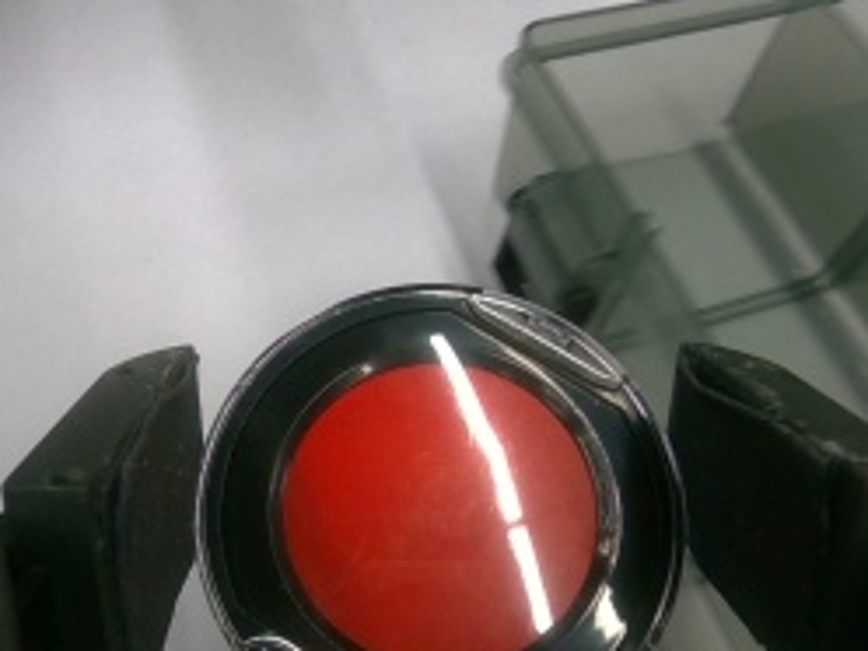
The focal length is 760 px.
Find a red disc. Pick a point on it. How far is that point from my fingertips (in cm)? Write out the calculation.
Where the fingertips would meet: at (440, 460), depth: about 11.2 cm
Red disc: at (439, 498), depth: about 8.5 cm
Forward = object depth - fingertip depth = 8.5 - 11.2 = -2.7 cm
Right of the fingertips: about -0.2 cm
Down from the fingertips: about 0.3 cm
Distance = sqrt(forward^2 + right^2 + down^2) = sqrt((-2.7)^2 + (-0.2)^2 + 0.3^2) = 2.7 cm
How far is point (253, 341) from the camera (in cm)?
15.6
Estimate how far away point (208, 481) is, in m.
0.086
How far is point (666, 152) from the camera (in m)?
0.183
